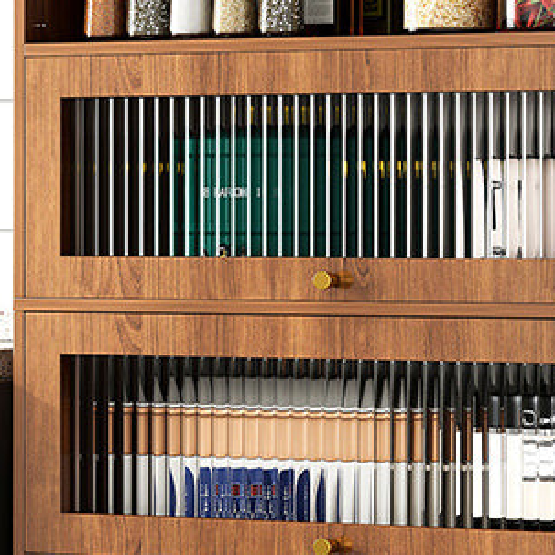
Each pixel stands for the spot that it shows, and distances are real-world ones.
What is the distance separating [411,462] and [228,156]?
56 centimetres

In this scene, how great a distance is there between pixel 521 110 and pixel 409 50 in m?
0.19

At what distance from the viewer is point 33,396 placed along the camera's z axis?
644cm

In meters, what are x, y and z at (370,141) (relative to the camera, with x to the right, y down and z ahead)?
(0.14, -0.20, 6.16)

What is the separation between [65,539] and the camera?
6408mm

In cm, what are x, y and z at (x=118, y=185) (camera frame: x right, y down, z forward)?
(-24, -14, 642)

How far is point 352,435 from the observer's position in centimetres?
619

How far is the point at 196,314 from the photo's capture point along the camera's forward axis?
6273 mm

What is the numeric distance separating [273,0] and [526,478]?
84 centimetres

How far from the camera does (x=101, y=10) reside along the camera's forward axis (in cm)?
645

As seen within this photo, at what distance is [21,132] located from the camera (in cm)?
646

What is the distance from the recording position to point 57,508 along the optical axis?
641 cm

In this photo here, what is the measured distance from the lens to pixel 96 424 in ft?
21.1

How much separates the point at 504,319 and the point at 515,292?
1.7 inches

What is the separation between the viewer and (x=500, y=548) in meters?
5.98

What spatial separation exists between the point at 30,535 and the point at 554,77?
1.15 meters

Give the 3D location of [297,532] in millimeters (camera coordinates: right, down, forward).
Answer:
(30, 374, 6174)

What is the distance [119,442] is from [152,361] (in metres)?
0.14
